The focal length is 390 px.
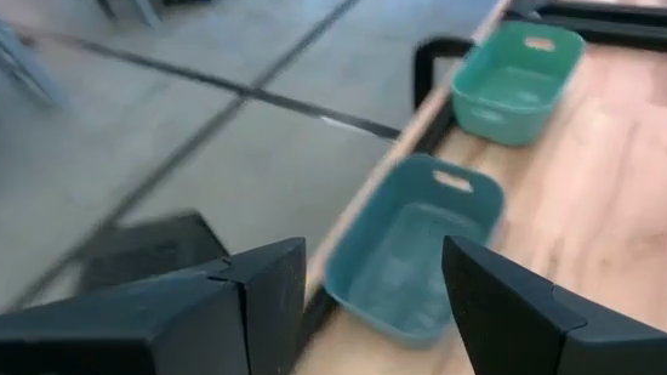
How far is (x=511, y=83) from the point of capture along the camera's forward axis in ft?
1.591

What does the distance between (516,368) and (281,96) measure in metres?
2.071

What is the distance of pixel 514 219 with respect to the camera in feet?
1.206

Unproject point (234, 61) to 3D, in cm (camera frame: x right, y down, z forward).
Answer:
(-60.3, -77.1, 240.0)

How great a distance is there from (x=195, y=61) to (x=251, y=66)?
1.415ft

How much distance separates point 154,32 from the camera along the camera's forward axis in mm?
2921

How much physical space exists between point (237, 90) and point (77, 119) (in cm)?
99.7

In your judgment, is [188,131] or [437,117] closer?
[437,117]

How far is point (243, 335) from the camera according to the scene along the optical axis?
6.0cm

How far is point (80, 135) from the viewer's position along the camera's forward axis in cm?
219.9

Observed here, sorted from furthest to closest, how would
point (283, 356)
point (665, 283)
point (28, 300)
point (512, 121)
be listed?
point (28, 300) → point (512, 121) → point (665, 283) → point (283, 356)

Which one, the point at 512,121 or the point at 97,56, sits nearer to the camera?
the point at 512,121

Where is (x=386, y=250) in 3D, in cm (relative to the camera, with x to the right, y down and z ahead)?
(4.9, 5.9, 36.6)

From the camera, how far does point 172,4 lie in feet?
10.544

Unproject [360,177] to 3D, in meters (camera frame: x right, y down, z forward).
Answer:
(0.109, -0.039, 1.570)

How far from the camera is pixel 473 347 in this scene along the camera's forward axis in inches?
3.41

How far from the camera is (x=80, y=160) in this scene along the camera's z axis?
204.3 cm

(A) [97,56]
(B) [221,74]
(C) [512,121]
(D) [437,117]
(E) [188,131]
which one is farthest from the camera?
(A) [97,56]

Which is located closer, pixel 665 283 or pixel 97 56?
pixel 665 283

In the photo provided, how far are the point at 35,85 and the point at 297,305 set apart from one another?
3127 mm

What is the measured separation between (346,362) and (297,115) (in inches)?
66.45

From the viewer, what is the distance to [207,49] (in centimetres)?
257.5

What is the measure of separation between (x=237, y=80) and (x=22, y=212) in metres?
1.239
